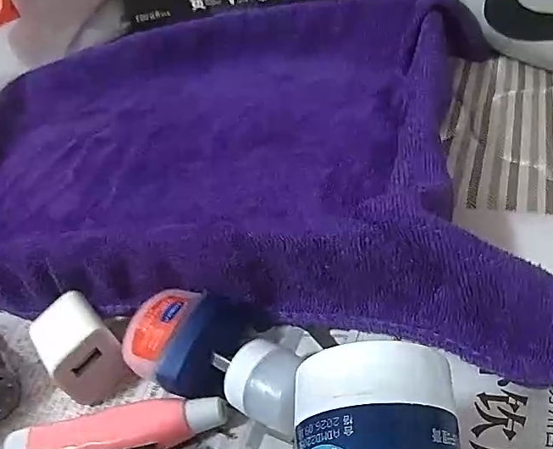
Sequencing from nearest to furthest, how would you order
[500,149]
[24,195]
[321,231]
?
[321,231]
[500,149]
[24,195]

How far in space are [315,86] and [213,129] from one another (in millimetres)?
60

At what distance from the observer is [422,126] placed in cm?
18.2

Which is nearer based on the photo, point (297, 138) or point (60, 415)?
point (60, 415)

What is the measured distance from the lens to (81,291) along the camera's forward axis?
0.643 feet

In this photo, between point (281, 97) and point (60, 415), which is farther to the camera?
point (281, 97)

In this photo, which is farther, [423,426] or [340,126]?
[340,126]

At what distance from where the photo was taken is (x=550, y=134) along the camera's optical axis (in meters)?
0.222

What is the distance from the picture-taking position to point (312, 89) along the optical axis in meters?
0.285

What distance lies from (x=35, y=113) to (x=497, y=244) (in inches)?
13.93

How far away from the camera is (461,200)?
0.201m

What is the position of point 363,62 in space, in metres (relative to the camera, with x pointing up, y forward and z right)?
(0.095, 0.290, 0.046)

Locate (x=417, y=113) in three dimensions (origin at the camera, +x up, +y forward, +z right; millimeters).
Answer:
(44, 191, 51)

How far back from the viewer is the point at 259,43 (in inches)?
12.75

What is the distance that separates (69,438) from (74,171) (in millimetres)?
182

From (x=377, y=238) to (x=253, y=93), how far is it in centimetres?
18.0

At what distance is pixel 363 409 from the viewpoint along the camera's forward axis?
0.295 feet

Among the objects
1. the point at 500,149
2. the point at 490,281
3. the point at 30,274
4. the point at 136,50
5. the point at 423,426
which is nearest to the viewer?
the point at 423,426

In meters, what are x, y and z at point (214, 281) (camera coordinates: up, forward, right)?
(-0.018, 0.172, -0.021)

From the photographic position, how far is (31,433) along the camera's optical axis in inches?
6.28

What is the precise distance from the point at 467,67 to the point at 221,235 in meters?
0.199

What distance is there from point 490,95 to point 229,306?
0.594ft

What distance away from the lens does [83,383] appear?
171mm
